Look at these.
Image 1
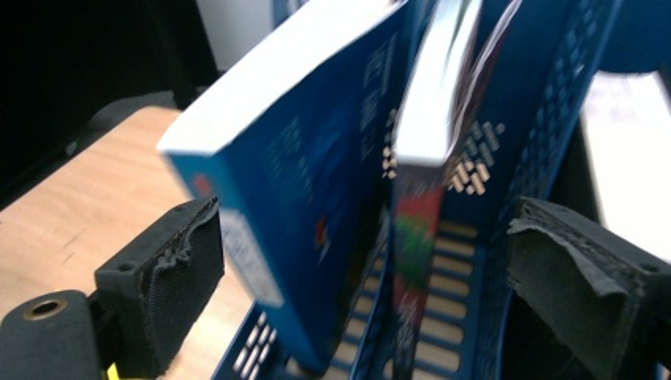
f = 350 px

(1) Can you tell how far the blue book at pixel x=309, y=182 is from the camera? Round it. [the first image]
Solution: 19 cm
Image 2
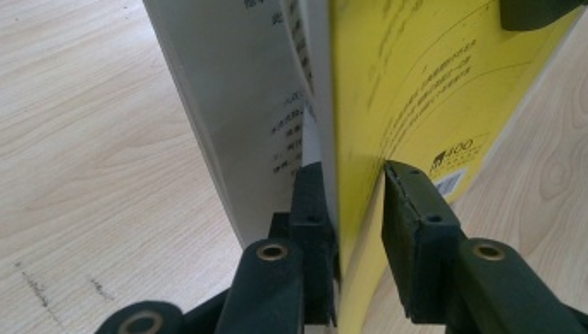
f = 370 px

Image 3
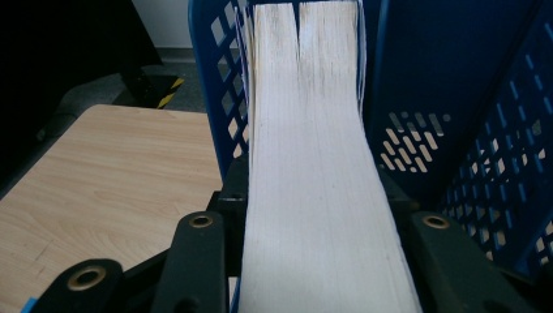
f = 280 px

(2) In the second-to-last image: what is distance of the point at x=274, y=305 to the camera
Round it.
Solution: 6 cm
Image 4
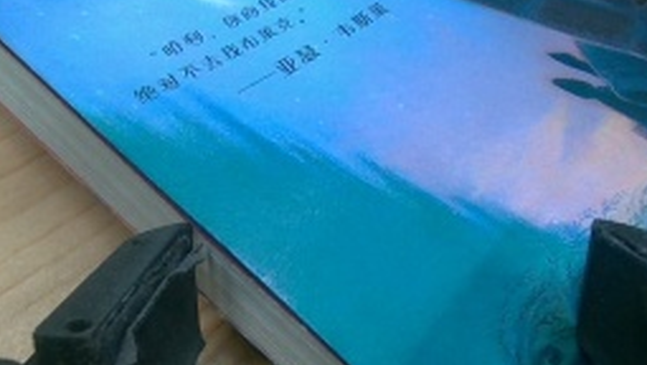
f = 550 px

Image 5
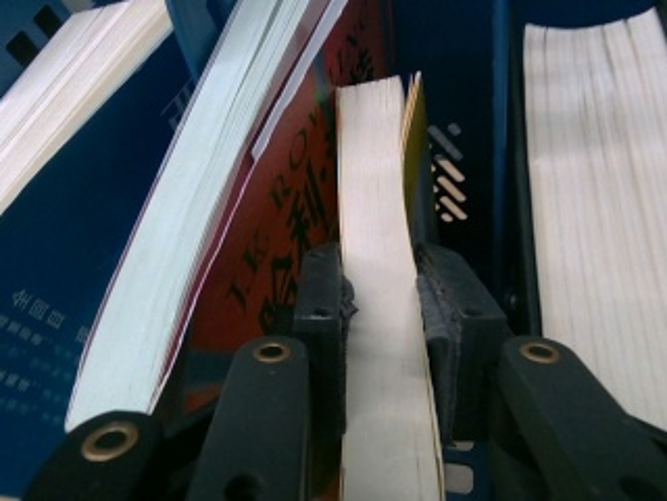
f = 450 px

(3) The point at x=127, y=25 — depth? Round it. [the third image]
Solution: 131 cm
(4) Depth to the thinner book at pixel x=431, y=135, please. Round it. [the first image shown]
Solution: 12 cm
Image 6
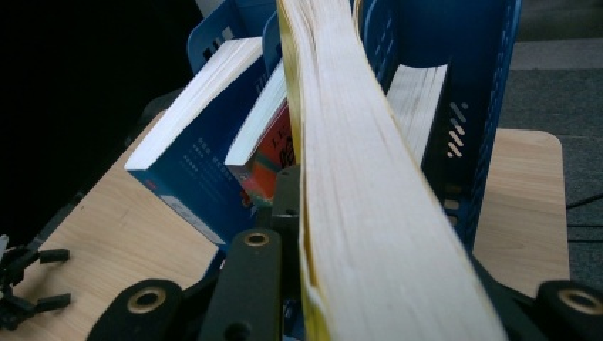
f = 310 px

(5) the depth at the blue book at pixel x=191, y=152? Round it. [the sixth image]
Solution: 24 cm
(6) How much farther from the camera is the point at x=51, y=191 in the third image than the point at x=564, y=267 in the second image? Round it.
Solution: 21 cm
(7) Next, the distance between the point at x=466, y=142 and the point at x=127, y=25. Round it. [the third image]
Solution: 149 cm
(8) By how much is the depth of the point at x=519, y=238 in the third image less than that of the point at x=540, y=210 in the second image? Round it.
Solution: 12 cm
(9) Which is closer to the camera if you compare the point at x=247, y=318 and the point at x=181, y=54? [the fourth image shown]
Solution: the point at x=247, y=318
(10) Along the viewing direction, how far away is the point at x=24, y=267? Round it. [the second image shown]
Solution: 20 cm
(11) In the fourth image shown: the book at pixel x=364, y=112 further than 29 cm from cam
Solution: no
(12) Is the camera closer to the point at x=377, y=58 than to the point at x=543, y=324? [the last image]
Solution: no
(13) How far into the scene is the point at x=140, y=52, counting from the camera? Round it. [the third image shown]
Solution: 142 cm
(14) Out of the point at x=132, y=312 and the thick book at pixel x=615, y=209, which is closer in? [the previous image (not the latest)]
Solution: the point at x=132, y=312
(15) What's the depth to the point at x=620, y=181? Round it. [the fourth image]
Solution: 12 cm
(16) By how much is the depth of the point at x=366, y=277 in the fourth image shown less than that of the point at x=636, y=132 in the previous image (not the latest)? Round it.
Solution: 2 cm
